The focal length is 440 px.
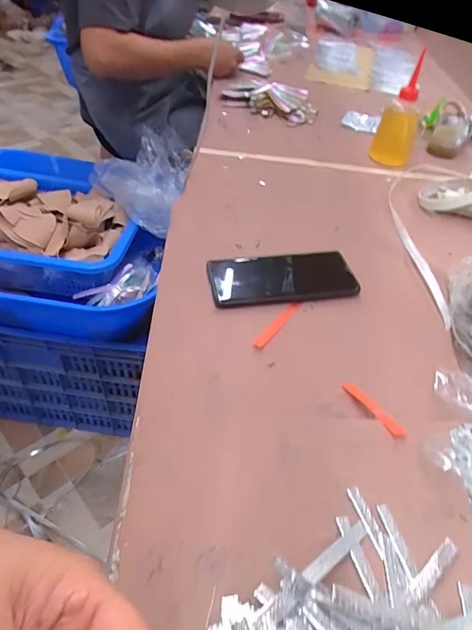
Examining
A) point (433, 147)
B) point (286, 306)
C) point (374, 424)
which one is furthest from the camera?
point (433, 147)

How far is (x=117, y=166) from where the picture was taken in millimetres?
962

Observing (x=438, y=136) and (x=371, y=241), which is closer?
(x=371, y=241)

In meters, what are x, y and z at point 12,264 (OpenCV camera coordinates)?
(-0.427, -0.096, 0.831)

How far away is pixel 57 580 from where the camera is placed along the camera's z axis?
19.0cm

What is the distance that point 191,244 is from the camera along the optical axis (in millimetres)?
551

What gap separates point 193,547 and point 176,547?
0.010 metres

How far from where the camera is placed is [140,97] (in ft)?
2.944

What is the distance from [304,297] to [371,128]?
0.504 meters

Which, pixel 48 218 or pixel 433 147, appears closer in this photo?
pixel 433 147

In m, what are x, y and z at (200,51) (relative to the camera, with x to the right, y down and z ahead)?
(-0.059, -0.437, 0.723)

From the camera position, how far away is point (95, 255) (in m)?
0.869

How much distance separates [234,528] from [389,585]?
9.8cm

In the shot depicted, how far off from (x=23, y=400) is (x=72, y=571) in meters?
0.968

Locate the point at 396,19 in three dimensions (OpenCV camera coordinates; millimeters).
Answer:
(449, -827, 1220)

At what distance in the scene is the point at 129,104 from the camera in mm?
941

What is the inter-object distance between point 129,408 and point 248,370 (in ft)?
2.306

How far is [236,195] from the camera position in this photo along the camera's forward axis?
66.9 cm

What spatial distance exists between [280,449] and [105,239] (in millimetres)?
799

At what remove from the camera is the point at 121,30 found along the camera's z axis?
0.760 meters

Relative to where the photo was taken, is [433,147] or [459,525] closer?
[459,525]

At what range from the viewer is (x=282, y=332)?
0.440 m

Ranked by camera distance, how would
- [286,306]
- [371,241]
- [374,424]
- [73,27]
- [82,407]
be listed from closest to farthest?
[374,424] < [286,306] < [371,241] < [73,27] < [82,407]
